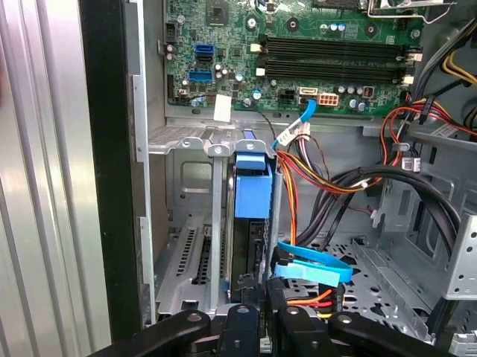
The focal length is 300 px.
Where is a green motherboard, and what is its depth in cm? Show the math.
Location: (273, 55)
Endpoints: (166, 57), (418, 57)
Apparent size = 418 − 166 = 252 px
Real size ≈ 23.7 cm
Depth = focal length × real size / apparent size = 300 × 23.7 / 252 = 28.2 cm
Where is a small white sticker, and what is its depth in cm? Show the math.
Location: (222, 100)
Endpoints: (221, 121), (225, 95)
Apparent size = √((225 − 221)² + (121 − 95)²) = 26 px
Real size ≈ 2.3 cm
Depth = focal length × real size / apparent size = 300 × 2.3 / 26 = 26.5 cm
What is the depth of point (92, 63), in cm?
14.0
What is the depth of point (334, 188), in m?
0.273
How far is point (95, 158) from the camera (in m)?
0.153
